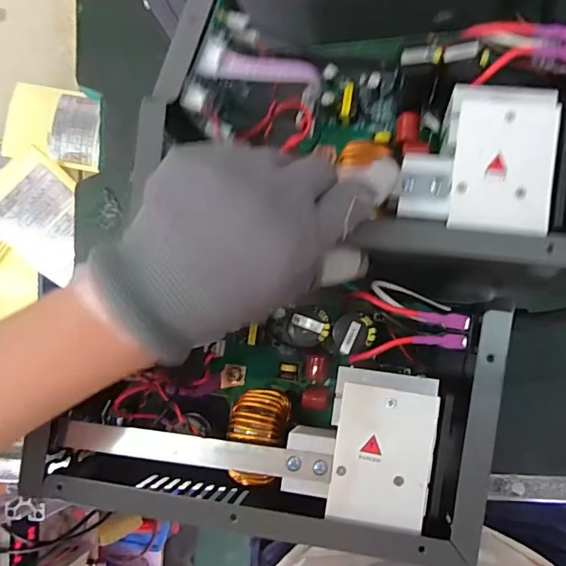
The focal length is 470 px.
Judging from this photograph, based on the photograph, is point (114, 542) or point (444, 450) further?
point (114, 542)

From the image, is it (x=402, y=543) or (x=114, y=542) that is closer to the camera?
(x=402, y=543)

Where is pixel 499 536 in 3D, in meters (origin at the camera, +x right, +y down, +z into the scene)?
(0.215, 0.251, 0.420)

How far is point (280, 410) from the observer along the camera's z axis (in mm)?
276

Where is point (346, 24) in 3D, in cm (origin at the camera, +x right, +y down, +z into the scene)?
(5.5, -21.4, 41.4)

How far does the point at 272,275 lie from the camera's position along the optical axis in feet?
0.67

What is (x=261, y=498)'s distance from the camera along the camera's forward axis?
0.967ft

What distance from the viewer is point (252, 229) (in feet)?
0.66

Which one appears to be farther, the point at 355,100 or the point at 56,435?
the point at 355,100

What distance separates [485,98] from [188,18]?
17.0cm

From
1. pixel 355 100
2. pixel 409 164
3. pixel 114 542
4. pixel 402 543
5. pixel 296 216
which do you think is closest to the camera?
pixel 296 216

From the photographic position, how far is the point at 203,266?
20.4cm

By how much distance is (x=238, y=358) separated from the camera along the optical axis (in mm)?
337

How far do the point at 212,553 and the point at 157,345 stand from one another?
3.930ft

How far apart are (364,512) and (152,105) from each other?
249 millimetres

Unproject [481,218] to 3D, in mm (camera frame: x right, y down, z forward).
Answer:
(107, -34, 245)

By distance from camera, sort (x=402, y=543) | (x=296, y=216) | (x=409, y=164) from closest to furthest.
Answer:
(x=296, y=216), (x=402, y=543), (x=409, y=164)

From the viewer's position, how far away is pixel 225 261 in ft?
0.67

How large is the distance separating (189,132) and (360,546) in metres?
0.27

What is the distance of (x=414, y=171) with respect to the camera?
25.5 centimetres

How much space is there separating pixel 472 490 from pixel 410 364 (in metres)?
0.08

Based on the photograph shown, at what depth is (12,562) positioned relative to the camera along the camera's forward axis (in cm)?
67.1

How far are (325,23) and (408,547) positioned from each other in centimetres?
39.7
